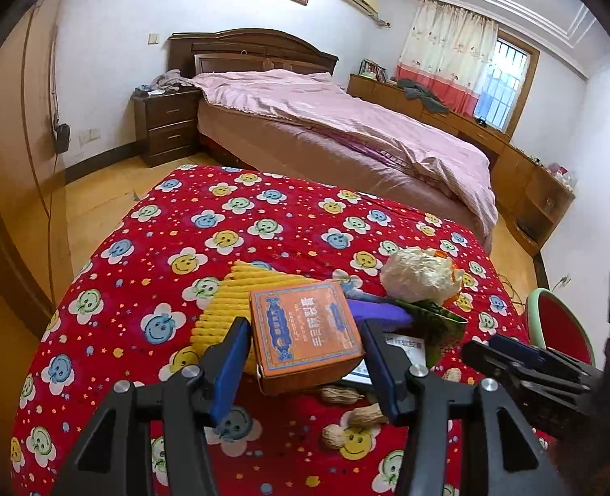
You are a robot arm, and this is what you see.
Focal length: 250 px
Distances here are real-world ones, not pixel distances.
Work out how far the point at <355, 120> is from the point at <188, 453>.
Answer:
1223 mm
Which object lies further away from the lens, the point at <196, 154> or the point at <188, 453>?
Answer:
the point at <196, 154>
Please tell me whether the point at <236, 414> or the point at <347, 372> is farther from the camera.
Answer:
the point at <236, 414>
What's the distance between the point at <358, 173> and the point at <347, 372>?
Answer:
950 mm
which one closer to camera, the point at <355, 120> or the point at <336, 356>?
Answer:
the point at <336, 356>
